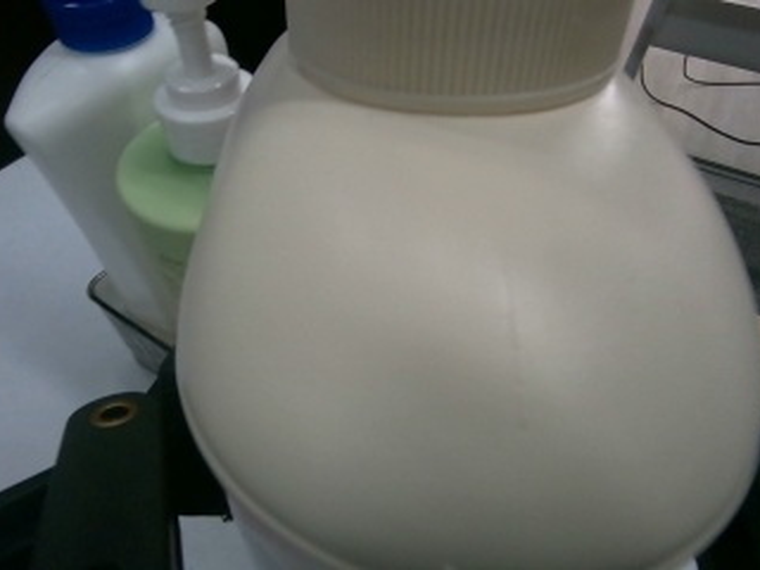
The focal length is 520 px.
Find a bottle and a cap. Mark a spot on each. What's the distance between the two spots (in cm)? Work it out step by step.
Bottle: at (473, 374), depth ≈ 5.7 cm
Cap: at (98, 27), depth ≈ 19.2 cm
Gap in the image plane ≈ 15.4 cm
Depth gap = 19.2 − 5.7 = 13.5 cm
Straight-line distance = √(gap in the image plane² + depth gap²) = √(15.4² + 13.5²) = 20.5 cm
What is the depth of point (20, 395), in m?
0.34
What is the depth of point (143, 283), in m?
0.26
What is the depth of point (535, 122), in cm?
7.0
